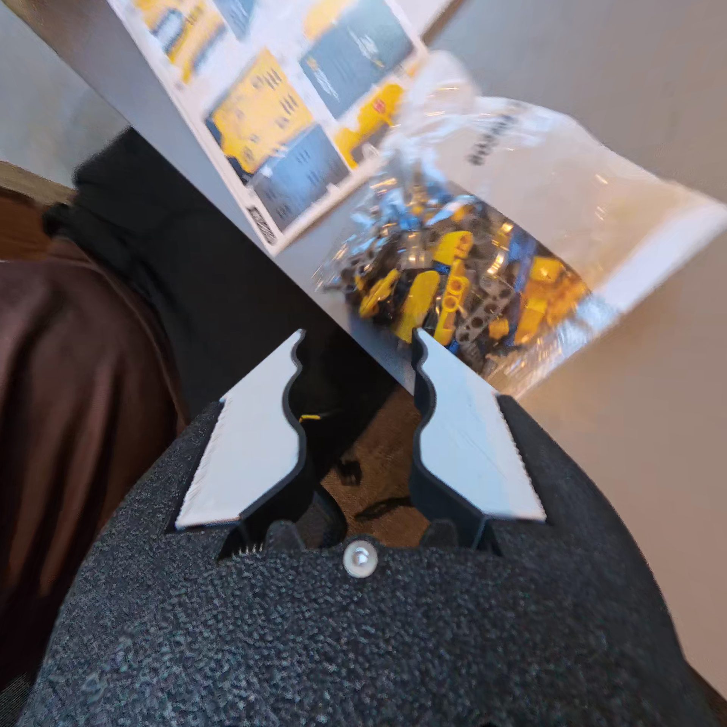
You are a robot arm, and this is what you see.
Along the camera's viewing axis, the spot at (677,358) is 14.0 cm out.
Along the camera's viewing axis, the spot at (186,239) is 31.6 cm out.
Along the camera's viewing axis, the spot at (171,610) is 4.5 cm out.
